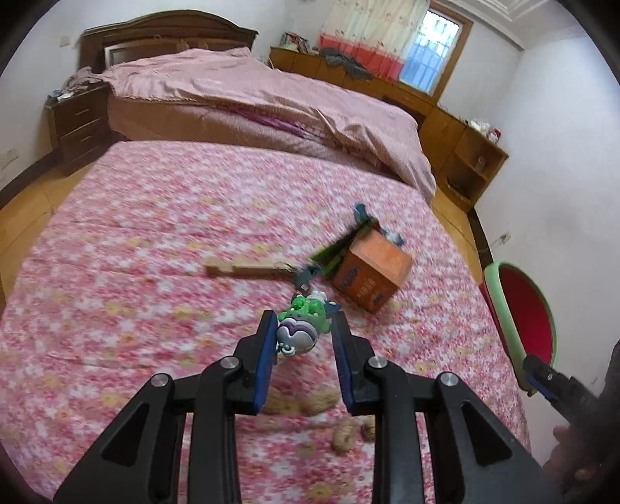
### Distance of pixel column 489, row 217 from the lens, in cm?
Roughly 161.8 cm.

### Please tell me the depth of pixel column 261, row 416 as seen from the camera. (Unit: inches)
Its depth is about 4.7 in.

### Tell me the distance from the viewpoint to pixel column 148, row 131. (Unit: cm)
The depth is 88.3 cm.

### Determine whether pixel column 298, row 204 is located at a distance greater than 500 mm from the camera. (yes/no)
No

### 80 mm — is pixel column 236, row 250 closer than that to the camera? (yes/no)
No

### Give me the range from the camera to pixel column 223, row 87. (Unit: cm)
It's about 82.9 cm away.

